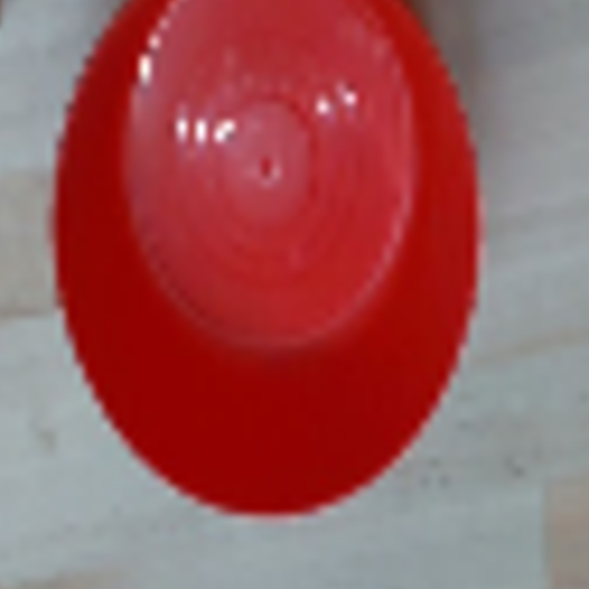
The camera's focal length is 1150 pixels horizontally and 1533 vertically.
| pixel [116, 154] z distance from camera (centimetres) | 34.7 |
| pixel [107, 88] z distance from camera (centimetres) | 33.0 |
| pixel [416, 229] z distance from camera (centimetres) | 35.1 |
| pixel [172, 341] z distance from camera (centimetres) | 35.9 |
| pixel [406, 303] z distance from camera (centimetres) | 35.1 |
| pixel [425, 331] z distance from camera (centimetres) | 34.1 |
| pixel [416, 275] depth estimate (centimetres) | 34.9 |
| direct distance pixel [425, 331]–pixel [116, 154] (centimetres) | 10.0 |
